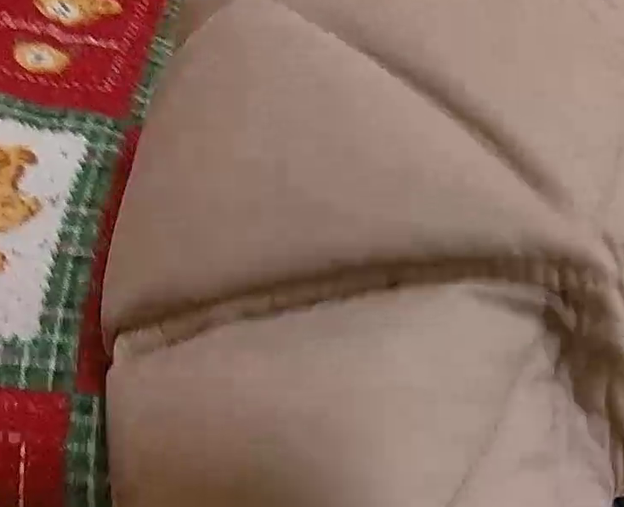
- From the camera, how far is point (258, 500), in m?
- From the lens, point (258, 500) is about 0.071 metres away.
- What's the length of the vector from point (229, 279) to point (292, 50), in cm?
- Taking depth into account, point (229, 279) and point (292, 50) are 4.9 centimetres apart.
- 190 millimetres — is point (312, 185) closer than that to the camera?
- Yes
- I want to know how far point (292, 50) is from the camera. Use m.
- The range from the camera to point (292, 50) is 0.103 metres.
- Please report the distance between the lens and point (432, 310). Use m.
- Looking through the camera, point (432, 310) is about 0.088 metres away.
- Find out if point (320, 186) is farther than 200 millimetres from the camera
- No
